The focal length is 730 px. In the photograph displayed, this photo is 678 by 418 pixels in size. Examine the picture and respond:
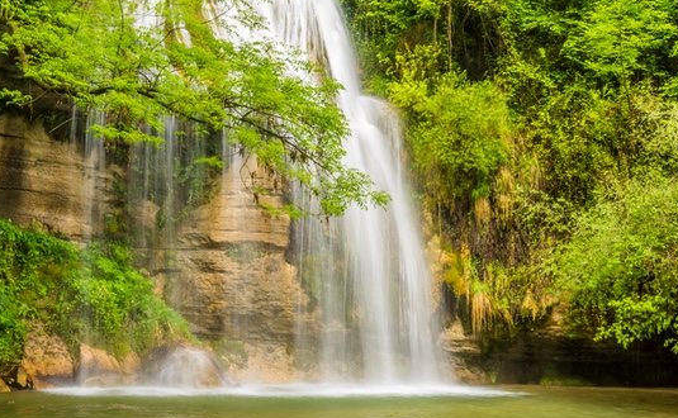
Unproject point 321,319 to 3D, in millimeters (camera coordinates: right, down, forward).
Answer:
(-394, 2442, 16052)

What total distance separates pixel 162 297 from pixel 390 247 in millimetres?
5280

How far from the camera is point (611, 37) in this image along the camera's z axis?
730 inches

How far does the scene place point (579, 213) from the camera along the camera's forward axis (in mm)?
16029

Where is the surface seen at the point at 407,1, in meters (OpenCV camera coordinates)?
(2.08, -6.31, 22.00)

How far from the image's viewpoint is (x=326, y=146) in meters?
10.9

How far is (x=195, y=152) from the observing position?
16012mm

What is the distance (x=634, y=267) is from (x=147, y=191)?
9913 mm

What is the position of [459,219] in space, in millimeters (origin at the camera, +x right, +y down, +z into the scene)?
(2932, 260, 17756)

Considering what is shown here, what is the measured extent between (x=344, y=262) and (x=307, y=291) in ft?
3.55

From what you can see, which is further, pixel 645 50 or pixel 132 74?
pixel 645 50

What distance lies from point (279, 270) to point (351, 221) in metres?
2.10

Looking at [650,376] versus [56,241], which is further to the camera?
[650,376]

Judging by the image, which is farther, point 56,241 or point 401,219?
point 401,219

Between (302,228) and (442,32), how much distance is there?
8.56 m

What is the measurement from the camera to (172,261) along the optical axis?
1567 cm

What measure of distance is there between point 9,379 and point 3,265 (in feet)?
8.58

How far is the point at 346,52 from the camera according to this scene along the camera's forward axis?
20.8 metres

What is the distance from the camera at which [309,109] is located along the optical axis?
10.6m

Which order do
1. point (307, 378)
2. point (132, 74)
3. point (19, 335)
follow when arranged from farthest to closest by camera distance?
point (307, 378) > point (19, 335) > point (132, 74)

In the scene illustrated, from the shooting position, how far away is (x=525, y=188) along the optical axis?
17.6 meters

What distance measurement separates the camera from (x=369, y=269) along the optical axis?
1659 centimetres

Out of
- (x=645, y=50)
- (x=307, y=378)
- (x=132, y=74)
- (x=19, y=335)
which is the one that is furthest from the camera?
(x=645, y=50)
